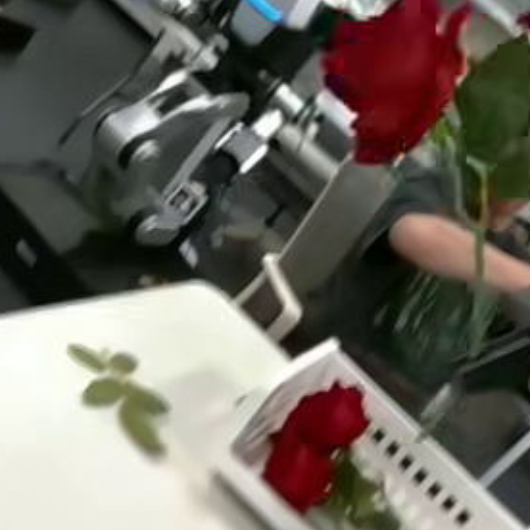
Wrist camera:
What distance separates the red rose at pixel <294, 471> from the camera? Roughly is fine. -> 77 centimeters
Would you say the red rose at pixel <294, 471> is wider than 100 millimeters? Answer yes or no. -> No
